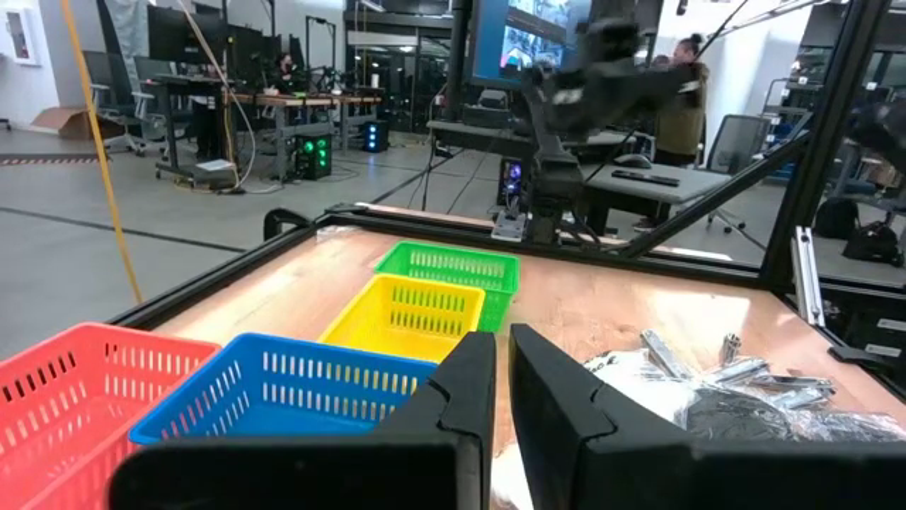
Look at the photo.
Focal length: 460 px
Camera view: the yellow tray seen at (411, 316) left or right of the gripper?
Left
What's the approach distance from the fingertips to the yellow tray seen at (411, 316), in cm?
32.6 cm
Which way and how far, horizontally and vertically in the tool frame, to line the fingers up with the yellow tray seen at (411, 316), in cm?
5.8 cm to the left and 16.0 cm down
